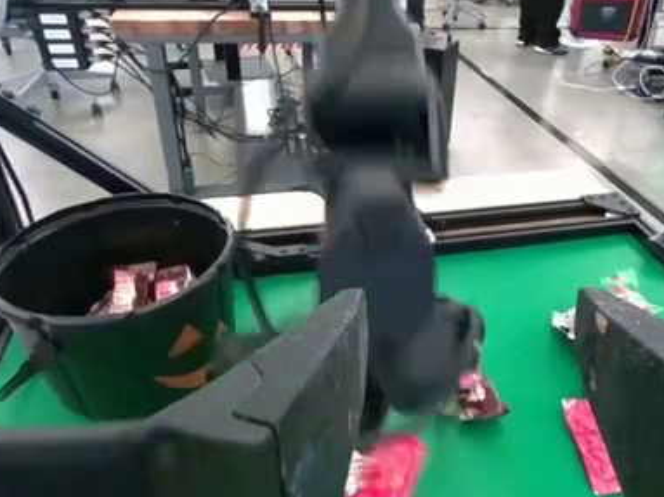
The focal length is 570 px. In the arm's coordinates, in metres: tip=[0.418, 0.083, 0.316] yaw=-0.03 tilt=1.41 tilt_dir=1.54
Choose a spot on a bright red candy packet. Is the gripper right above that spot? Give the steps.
Bright red candy packet: at (392, 468)
Where the gripper would land: below the picture
Offset right in the picture ≈ -0.020 m
Offset up in the picture ≈ 0.195 m
Picture right, in the arm's axes = (cos(yaw), sin(yaw)) = (cos(-0.03), sin(-0.03)) = (1.000, -0.030)
Picture up, in the arm's axes = (-sin(yaw), cos(yaw)) = (0.030, 1.000)
Move = offset right × picture right + offset up × picture up = -0.020 × (1.000, -0.030) + 0.195 × (0.030, 1.000) = (-0.014, 0.196) m
Goal = tip + move = (0.418, 0.083) + (-0.014, 0.196) = (0.404, 0.279) m
Length of the move = √((-0.014)² + 0.196²) = 0.196 m
Lined up (within 0.02 m)? 0.196 ≥ 0.02, so no
